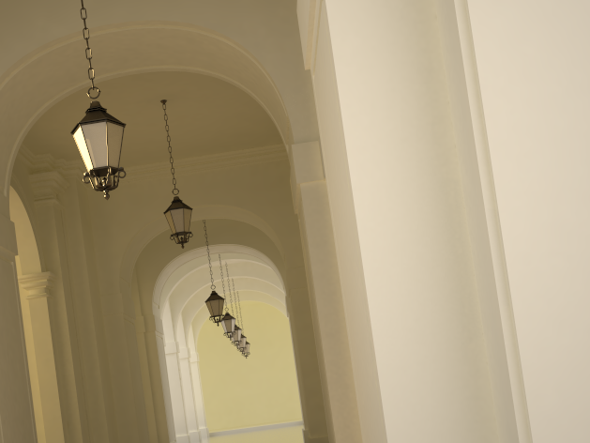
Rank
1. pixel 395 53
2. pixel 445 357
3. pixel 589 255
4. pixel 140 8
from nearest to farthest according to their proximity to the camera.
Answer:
pixel 589 255
pixel 445 357
pixel 395 53
pixel 140 8

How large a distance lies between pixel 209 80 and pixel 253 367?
30995 millimetres

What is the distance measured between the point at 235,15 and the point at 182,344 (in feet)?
86.0

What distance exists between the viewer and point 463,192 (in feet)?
14.3

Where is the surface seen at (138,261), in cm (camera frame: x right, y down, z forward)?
(-419, 104, 2195)

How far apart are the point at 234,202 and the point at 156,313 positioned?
5986mm

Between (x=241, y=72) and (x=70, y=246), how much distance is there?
25.3 ft

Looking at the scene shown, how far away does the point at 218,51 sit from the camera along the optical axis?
9.89m

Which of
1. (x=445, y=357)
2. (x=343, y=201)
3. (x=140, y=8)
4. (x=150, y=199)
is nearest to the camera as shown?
(x=445, y=357)

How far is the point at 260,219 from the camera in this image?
58.5ft

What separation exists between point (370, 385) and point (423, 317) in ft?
1.97

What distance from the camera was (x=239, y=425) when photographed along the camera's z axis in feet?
140

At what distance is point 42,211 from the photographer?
51.8ft

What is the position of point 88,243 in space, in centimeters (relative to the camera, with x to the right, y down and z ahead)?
(-427, 43, 1693)

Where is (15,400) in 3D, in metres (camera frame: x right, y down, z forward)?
(-3.26, 2.05, 9.19)

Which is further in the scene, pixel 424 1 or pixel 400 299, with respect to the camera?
pixel 424 1

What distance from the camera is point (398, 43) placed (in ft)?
14.9

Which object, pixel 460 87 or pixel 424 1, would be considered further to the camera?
pixel 424 1

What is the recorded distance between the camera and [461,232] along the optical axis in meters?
4.34

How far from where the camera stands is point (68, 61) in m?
9.91

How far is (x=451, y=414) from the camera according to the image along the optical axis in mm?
4138

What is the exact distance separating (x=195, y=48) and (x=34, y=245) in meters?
6.72

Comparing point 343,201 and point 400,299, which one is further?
point 343,201
